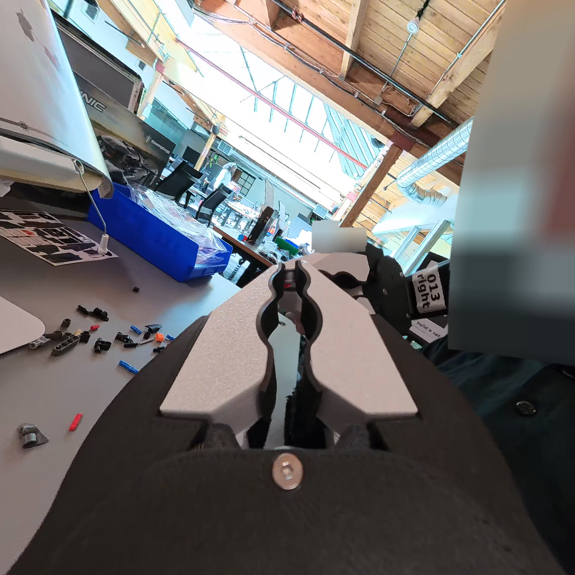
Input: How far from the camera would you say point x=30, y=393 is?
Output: 22.2cm
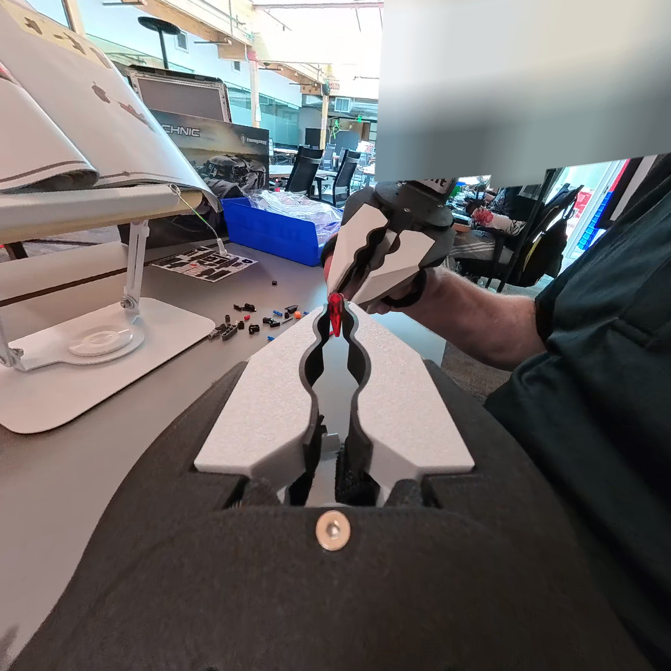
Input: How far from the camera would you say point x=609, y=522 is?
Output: 13.4cm
